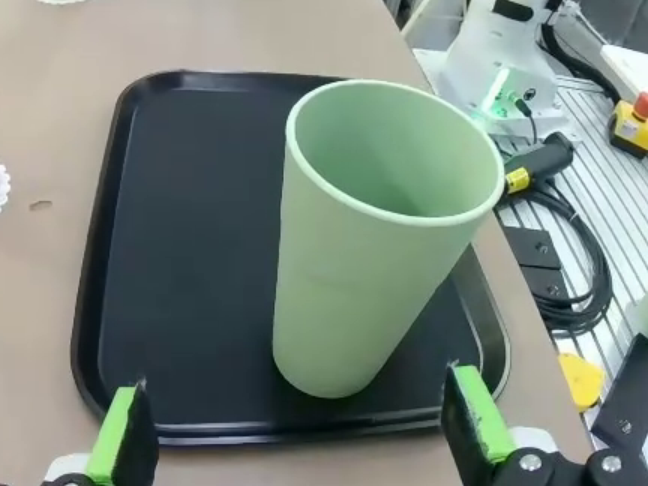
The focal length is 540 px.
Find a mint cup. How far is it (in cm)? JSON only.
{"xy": [375, 237], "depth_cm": 19.0}
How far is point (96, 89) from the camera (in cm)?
49.3
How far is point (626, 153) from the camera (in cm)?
78.5
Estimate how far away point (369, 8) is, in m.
0.723
